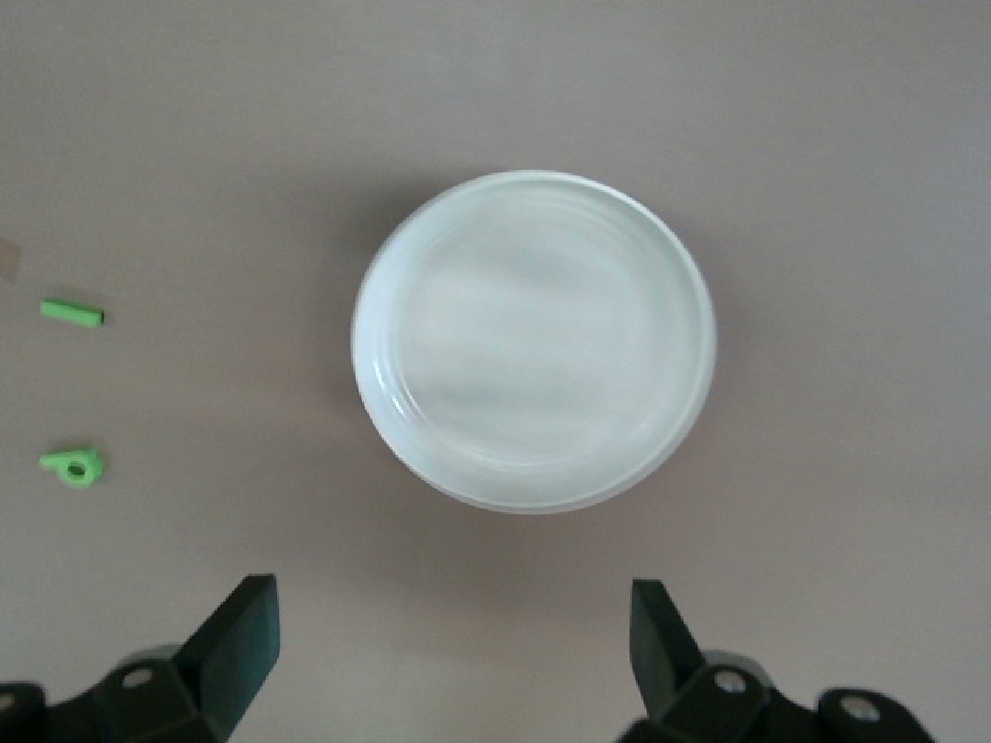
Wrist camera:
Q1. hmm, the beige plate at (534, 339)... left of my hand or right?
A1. right

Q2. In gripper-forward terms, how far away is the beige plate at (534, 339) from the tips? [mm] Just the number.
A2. 195

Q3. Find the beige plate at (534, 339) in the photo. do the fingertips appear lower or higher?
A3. lower

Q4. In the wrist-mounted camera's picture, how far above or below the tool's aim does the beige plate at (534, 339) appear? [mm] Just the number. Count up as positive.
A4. +58

